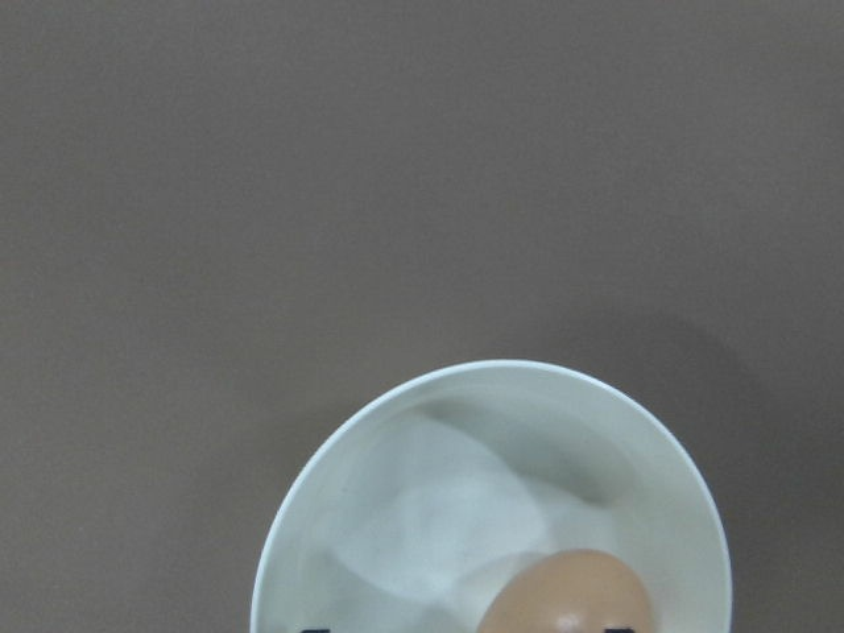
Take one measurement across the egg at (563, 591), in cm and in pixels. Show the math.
True span: about 4.0 cm
Edge pixels: (501, 591), (646, 591)
Span in the image = 646 - 501 = 145 px
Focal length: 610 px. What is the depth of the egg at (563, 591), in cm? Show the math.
Distance = focal length * true span / span in the image = 610 * 4.0 / 145 = 16.8 cm
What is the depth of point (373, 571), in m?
0.182
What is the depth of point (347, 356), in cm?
18.8
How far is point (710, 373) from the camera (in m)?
0.205
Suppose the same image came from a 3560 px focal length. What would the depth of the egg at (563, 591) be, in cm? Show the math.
Distance = focal length * true span / span in the image = 3560 * 4.0 / 145 = 98.2 cm
